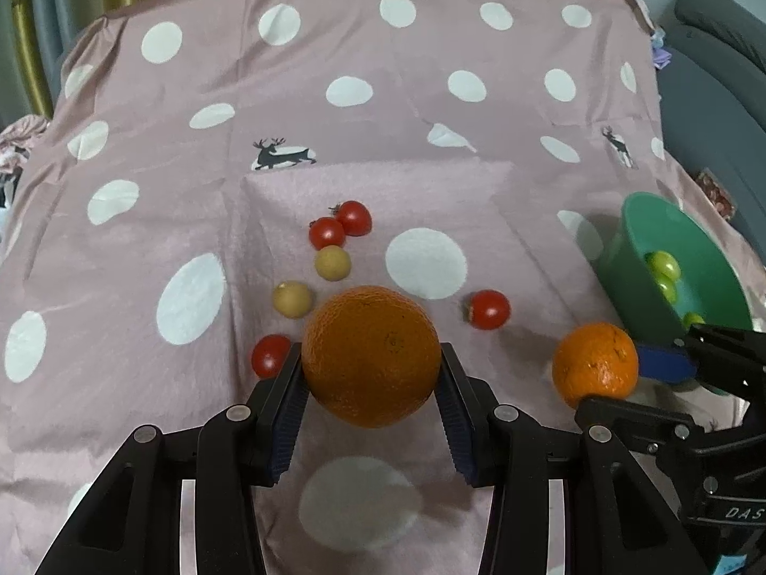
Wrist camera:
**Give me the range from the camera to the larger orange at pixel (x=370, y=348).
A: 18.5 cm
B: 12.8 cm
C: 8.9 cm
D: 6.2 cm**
C

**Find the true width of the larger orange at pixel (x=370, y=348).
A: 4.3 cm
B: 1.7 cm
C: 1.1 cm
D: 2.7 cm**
A

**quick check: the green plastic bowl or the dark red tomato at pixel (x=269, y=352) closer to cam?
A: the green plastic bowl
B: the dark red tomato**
B

